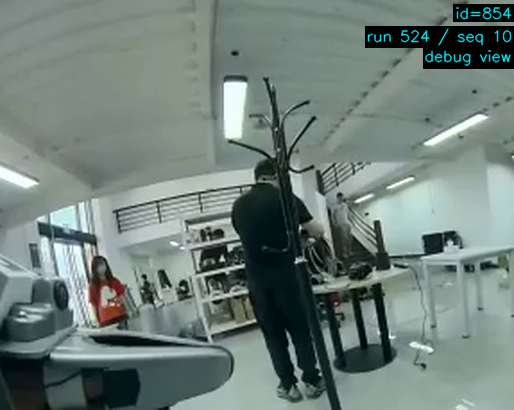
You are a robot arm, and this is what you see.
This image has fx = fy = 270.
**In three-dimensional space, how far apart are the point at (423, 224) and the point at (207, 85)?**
4.22 metres.

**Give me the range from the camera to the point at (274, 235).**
1.68 metres.

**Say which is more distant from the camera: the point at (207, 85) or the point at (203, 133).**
The point at (203, 133).

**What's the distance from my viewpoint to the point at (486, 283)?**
3.06 metres.

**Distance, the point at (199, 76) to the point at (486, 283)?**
4.60 metres.

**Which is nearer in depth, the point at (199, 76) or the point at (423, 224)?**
The point at (199, 76).

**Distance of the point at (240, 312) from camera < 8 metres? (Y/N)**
Y.

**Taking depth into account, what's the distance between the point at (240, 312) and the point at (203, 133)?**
2.51 metres.

